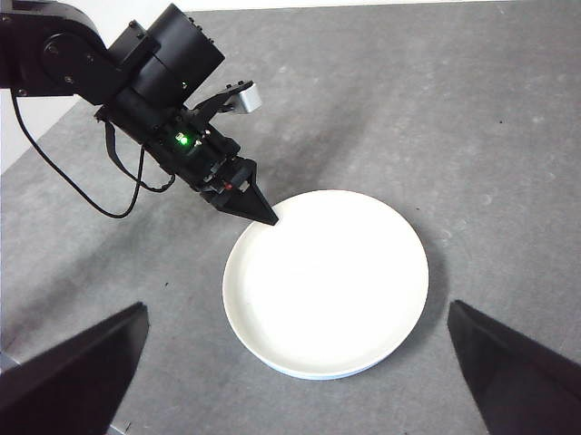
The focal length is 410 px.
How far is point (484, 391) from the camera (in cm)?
10.2
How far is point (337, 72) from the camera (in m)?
0.677
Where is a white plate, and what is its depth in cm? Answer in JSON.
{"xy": [325, 285], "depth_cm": 43.5}
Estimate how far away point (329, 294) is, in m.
0.429
